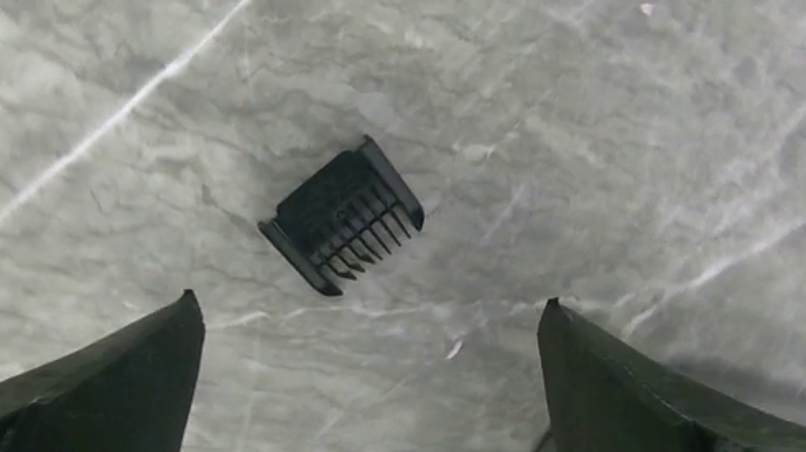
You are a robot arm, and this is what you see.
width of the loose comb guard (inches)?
About 1.9 inches

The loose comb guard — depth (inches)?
About 8.9 inches

